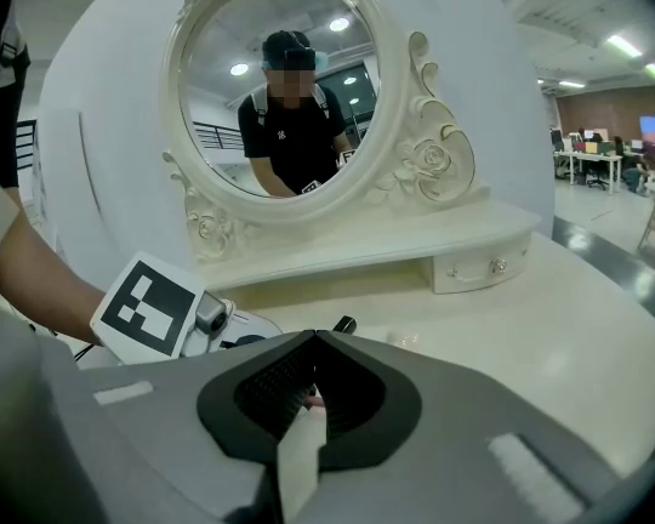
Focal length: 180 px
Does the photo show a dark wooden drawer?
No.
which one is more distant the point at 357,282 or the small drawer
The point at 357,282.
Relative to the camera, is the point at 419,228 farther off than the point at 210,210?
No.
